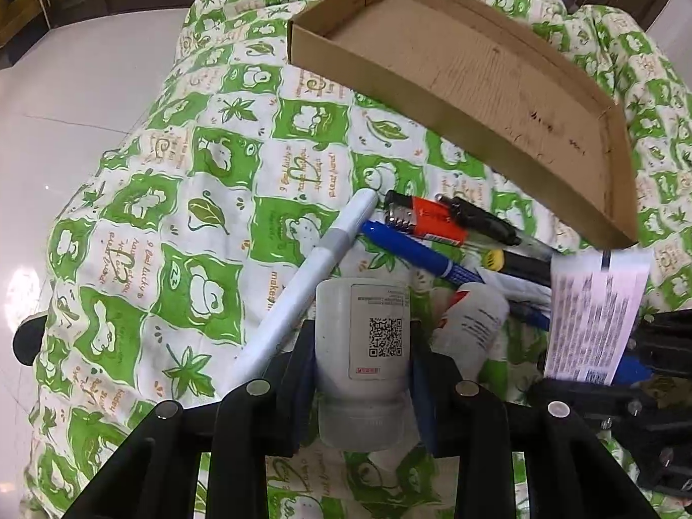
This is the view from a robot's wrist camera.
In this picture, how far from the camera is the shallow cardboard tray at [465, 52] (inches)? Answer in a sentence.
From the lens, the shallow cardboard tray at [465, 52] is about 9.6 inches away.
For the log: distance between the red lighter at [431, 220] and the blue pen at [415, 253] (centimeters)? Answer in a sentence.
The real-world distance between the red lighter at [431, 220] and the blue pen at [415, 253] is approximately 2.3 centimeters.
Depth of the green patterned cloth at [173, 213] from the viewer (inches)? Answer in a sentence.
Relative to the camera, the green patterned cloth at [173, 213] sits at a depth of 5.2 inches.
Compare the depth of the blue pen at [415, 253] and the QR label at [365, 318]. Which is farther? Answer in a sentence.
Between the blue pen at [415, 253] and the QR label at [365, 318], the one lying at greater depth is the blue pen.
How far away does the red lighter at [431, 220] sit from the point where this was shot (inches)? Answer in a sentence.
Relative to the camera, the red lighter at [431, 220] sits at a depth of 6.5 inches.
